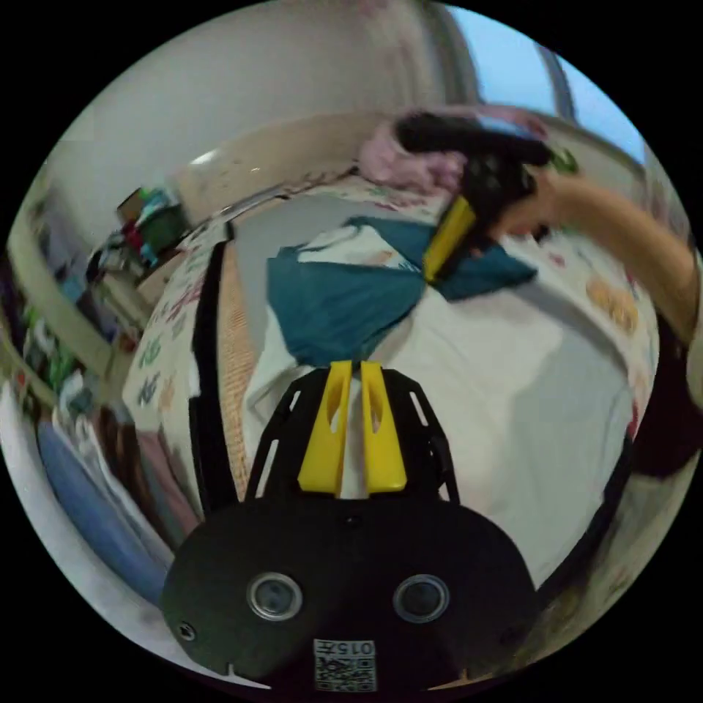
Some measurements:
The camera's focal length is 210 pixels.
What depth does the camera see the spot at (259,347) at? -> 26.4cm
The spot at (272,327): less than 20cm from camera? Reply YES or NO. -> NO
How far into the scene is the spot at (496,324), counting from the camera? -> 21.4cm
